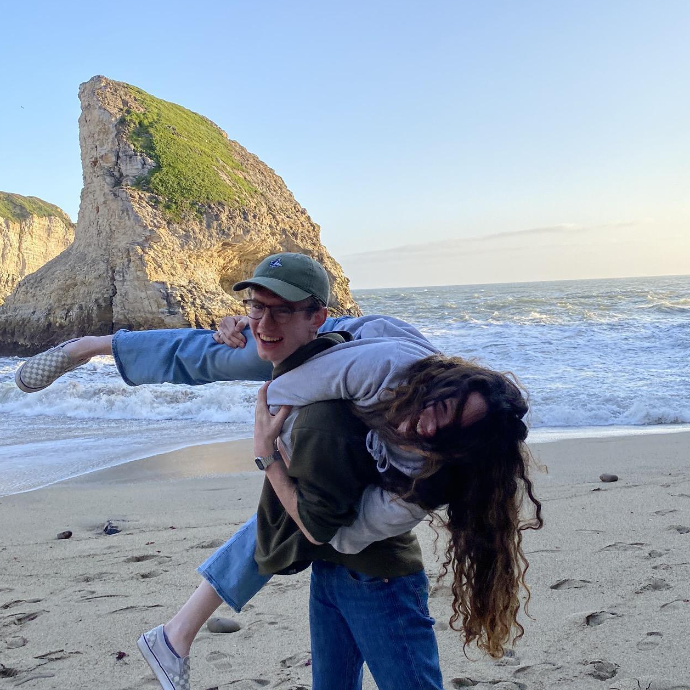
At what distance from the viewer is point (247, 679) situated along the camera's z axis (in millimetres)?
3351

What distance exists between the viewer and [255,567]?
2424 mm

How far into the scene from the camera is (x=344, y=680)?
7.05 feet

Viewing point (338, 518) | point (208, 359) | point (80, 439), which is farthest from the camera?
point (80, 439)

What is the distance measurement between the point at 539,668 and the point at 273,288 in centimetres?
224

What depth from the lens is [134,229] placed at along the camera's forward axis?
2540 centimetres

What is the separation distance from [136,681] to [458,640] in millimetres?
1415

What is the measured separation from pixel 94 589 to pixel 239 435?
557 cm

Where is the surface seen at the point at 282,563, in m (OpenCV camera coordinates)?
(-0.16, 0.56, 2.04)

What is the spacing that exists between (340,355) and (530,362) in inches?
615

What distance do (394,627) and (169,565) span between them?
314 cm

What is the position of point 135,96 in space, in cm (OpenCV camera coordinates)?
(-733, -870, 2819)

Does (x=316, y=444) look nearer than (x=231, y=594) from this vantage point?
Yes

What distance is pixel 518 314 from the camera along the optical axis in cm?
3140

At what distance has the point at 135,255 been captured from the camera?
2508 centimetres

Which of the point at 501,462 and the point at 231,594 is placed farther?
the point at 231,594

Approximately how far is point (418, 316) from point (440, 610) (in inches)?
1188

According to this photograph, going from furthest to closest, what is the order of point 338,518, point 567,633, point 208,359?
point 567,633, point 208,359, point 338,518

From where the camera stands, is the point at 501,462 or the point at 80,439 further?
the point at 80,439

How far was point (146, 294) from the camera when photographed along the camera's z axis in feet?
81.1

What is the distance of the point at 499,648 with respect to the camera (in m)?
2.08

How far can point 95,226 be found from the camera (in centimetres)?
2655

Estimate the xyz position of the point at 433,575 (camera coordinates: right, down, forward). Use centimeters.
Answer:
(49, 128, 445)
